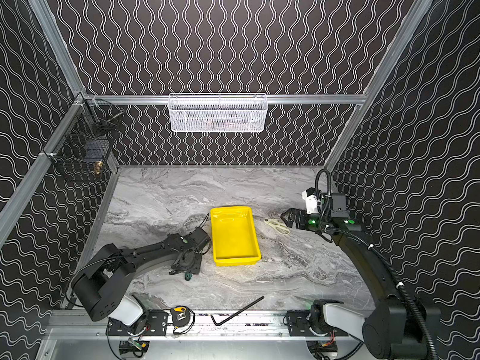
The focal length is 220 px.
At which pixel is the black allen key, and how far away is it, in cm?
(242, 309), 78.2 cm
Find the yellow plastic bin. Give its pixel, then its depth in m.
(235, 239), 0.940 m
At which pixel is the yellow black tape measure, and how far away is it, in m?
(180, 314), 0.750 m
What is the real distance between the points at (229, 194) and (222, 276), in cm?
40.6
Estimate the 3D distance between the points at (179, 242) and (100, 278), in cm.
22.5
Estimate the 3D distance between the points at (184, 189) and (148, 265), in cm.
64.1
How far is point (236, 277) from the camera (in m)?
0.86
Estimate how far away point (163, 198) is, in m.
1.09
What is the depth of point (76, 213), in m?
0.92
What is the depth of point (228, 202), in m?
1.08
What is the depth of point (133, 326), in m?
0.64
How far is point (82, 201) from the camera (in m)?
0.96
